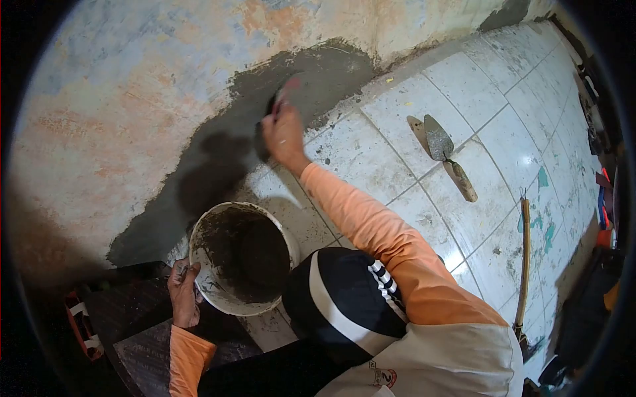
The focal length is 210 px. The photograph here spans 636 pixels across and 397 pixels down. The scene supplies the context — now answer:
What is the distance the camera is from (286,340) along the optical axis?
60.0cm

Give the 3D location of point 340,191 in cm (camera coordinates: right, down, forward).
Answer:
(3.4, -1.9, 34.4)

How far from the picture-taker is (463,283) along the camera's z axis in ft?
1.65

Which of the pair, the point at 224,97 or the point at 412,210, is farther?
the point at 412,210

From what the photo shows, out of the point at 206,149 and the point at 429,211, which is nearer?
the point at 206,149

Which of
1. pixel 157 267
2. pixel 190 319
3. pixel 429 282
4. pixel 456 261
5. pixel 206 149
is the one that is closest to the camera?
pixel 429 282

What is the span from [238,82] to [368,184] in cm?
43.9

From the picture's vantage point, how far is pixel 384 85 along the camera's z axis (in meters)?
0.60

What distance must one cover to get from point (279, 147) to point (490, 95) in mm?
827

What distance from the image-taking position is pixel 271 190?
2.113ft

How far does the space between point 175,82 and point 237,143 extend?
0.898 ft

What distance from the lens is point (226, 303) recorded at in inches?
14.92

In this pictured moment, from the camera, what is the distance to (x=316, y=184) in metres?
0.35

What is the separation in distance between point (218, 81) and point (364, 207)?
345 millimetres

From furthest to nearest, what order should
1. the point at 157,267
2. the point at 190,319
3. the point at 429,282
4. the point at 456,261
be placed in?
the point at 157,267 > the point at 456,261 > the point at 190,319 > the point at 429,282

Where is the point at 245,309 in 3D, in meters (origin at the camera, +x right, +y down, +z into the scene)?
(-0.161, 0.232, 0.381)

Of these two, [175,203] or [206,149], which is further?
[175,203]

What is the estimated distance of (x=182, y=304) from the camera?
307mm

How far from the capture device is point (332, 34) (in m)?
0.33

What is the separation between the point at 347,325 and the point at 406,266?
0.13 m

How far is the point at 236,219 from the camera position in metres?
0.52

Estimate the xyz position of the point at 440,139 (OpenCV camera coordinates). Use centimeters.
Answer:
(36.6, -19.3, 52.1)

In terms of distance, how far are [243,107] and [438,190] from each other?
577 mm
